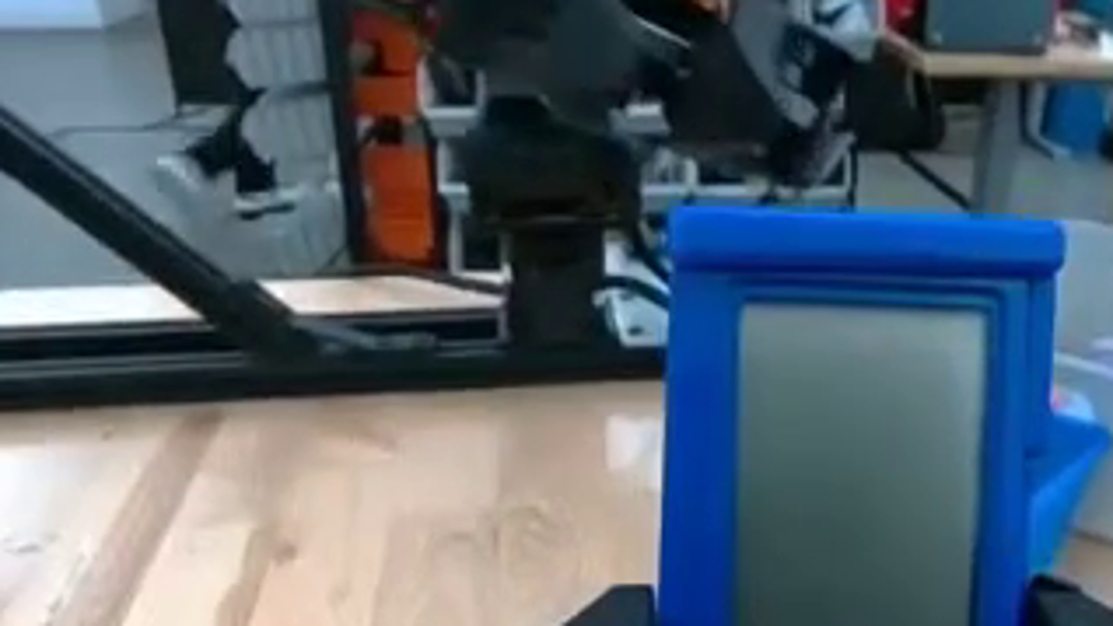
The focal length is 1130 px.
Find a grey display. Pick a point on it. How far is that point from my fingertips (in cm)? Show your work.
Where the fingertips would meet: at (833, 624), depth: about 10.9 cm
Grey display: at (862, 375), depth: about 9.7 cm
Ahead = object depth - fingertip depth = 9.7 - 10.9 = -1.2 cm
Right of the fingertips: about 0.1 cm
Down from the fingertips: about -2.3 cm
Total distance = sqrt(ahead^2 + right^2 + down^2) = sqrt((-1.2)^2 + 0.1^2 + (-2.3)^2) = 2.6 cm
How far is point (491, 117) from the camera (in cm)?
55.1
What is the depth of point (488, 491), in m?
0.515
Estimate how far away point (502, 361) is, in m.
0.606
